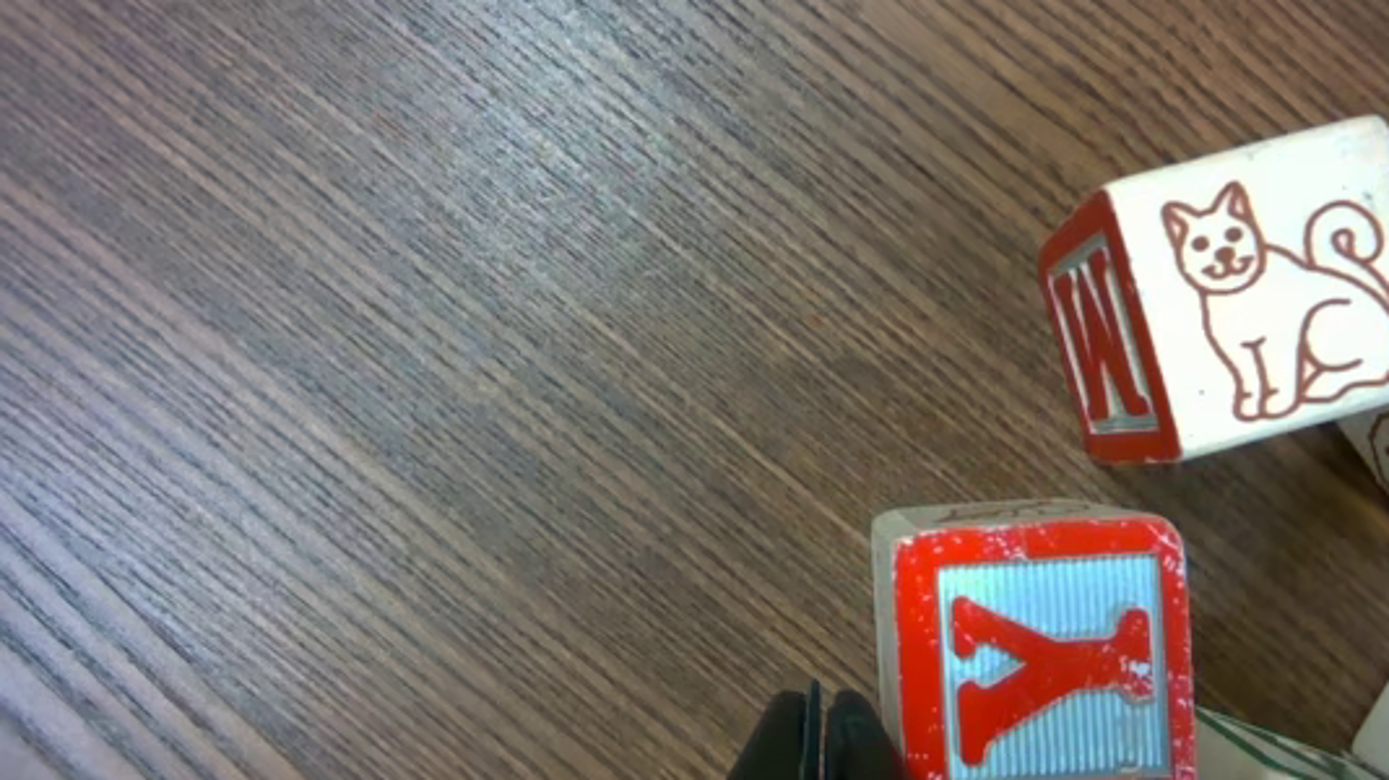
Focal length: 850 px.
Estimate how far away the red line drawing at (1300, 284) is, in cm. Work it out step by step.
Real size ≈ 1.9 cm
Edge pixels: (1205, 317), (1378, 259)
Size in the image = sqrt((1378 - 1205)^2 + (317 - 259)^2) = 182 px
Distance from the camera = focal length * real size / size in the image = 850 * 1.9 / 182 = 8.9 cm
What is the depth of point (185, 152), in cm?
11.6
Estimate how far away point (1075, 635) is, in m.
0.081
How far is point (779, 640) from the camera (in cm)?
11.4
